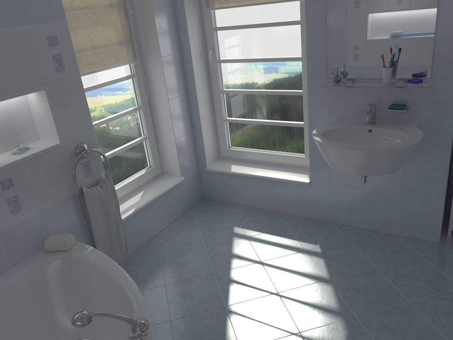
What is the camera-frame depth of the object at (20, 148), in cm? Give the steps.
Edge pixels: (9, 148), (29, 146)
Real span across the view ≈ 11.6 cm
Span in pixels = sqrt((29 - 9)^2 + (148 - 146)^2) = 20 px
Focal length ≈ 390 px
Distance from the camera = focal length * real span / span in pixels = 390 * 11.6 / 20 = 226.2 cm
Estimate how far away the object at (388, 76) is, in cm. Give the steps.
Edge pixels: (387, 67), (387, 84)
Real span across the view ≈ 10.4 cm
Span in pixels = 84 - 67 = 17 px
Distance from the camera = focal length * real span / span in pixels = 390 * 10.4 / 17 = 238.6 cm
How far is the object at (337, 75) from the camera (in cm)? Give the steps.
Edge pixels: (337, 69), (333, 82)
Real span across the view ≈ 9.0 cm
Span in pixels = sqrt((337 - 333)^2 + (82 - 69)^2) = 14 px
Distance from the camera = focal length * real span / span in pixels = 390 * 9.0 / 14 = 250.7 cm
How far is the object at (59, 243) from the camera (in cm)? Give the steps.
Edge pixels: (44, 242), (75, 241)
Real span across the view ≈ 18.0 cm
Span in pixels = sqrt((75 - 44)^2 + (242 - 241)^2) = 31 px
Distance from the camera = focal length * real span / span in pixels = 390 * 18.0 / 31 = 226.5 cm
